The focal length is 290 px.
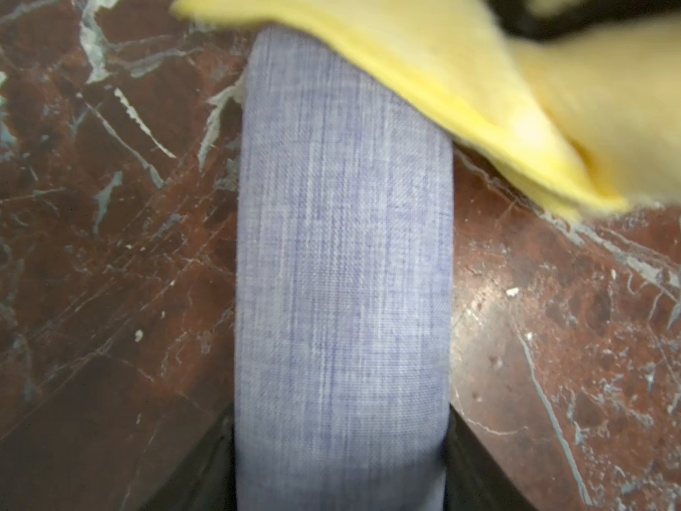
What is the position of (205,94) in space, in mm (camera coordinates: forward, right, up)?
(108, -51, 57)

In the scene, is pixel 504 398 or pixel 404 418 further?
pixel 504 398

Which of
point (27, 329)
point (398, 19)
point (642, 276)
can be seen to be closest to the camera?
point (398, 19)

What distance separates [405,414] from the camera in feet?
0.226

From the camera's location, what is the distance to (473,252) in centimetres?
11.4

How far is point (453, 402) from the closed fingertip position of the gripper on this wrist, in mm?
46

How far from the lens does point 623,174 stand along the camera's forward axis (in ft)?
0.215

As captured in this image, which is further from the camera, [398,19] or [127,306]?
[127,306]

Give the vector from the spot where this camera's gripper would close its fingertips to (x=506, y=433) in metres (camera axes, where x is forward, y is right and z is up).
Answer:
(0.015, 0.064, -0.014)

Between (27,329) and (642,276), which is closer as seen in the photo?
(27,329)

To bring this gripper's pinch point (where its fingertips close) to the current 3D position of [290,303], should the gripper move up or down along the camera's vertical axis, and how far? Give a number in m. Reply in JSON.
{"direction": "up", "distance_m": 0.039}

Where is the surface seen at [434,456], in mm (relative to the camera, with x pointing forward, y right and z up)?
(73, 24, -48)

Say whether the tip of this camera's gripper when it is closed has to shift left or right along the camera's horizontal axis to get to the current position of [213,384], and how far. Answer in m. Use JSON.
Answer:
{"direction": "left", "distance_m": 0.044}

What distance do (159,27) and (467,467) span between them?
16.8cm

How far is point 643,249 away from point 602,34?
0.103m

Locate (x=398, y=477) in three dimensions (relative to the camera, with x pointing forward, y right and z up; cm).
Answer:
(6.8, 1.4, -4.9)

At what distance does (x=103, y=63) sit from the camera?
105 mm

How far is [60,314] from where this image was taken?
9.9cm

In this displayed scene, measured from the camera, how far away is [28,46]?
0.103 meters

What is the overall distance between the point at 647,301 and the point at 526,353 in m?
0.058

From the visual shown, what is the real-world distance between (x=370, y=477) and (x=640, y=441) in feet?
0.412

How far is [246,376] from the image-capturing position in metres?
0.072

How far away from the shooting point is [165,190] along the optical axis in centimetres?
10.5

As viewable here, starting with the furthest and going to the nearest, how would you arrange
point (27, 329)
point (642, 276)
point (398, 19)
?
point (642, 276)
point (27, 329)
point (398, 19)

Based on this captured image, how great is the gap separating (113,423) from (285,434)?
7.4 cm

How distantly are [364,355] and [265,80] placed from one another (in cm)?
7.0

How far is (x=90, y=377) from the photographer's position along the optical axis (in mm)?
98
